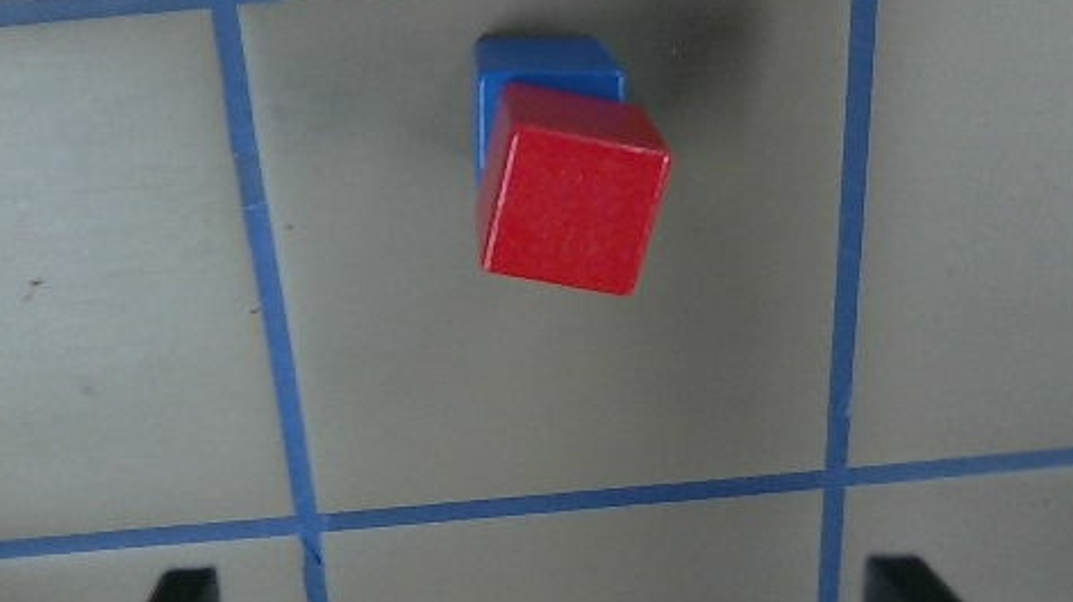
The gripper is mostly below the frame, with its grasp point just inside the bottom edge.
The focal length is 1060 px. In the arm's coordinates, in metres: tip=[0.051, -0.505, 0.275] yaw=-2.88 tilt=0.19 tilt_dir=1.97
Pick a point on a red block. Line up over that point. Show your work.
Red block: pixel (571, 191)
Spot straight below the gripper: (479, 226)
Error right in the image ≈ 0.027 m
Error up in the image ≈ 0.011 m
Image right, in the arm's axes = (cos(yaw), sin(yaw)) = (cos(-2.88), sin(-2.88)) = (-0.966, -0.259)
Image up, in the arm's axes = (-sin(yaw), cos(yaw)) = (0.259, -0.966)
Move = error right × image right + error up × image up = 0.027 × (-0.966, -0.259) + 0.011 × (0.259, -0.966) = (-0.023, -0.018) m
New position = tip + move = (0.051, -0.505) + (-0.023, -0.018) = (0.028, -0.523) m
Distance to move = √((-0.023)² + (-0.018)²) = 0.029 m
Already lined up (within 0.02 m)? 0.029 ≥ 0.02, so no
